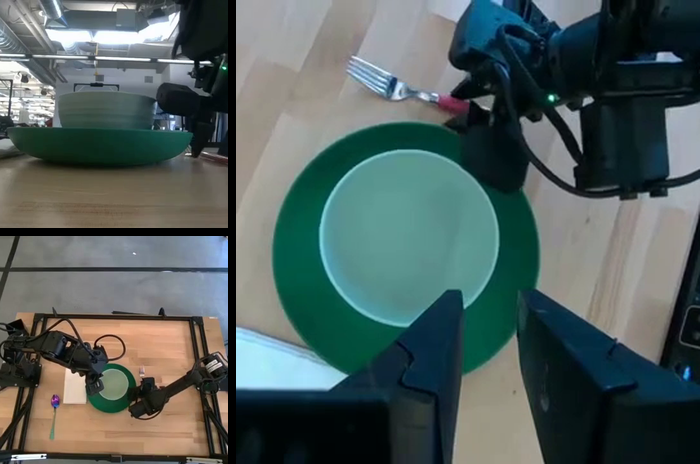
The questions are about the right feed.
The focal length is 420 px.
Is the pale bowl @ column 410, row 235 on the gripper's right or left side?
With the gripper as reference, the pale bowl @ column 410, row 235 sits to the left.
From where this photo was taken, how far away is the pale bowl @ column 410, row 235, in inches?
The estimated depth of the pale bowl @ column 410, row 235 from the camera is 16.6 in.
